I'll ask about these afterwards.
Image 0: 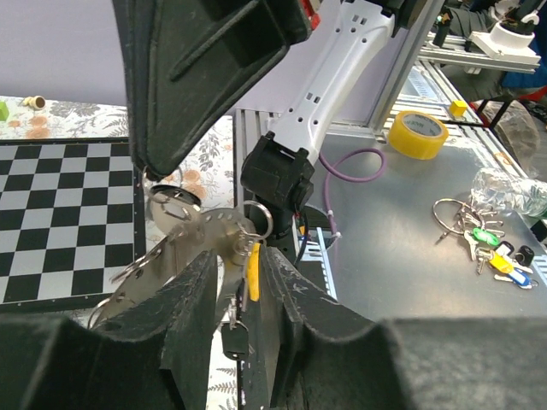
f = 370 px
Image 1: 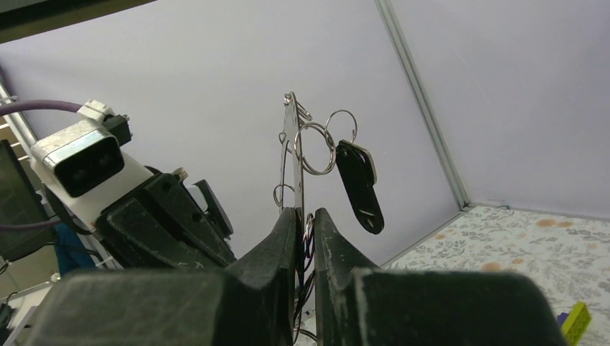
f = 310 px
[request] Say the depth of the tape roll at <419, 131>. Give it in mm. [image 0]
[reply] Close to 759 mm.
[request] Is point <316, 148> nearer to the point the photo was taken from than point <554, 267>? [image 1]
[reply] no
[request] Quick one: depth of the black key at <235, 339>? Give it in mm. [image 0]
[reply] 425 mm from the camera.
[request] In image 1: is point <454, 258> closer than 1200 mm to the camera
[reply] yes
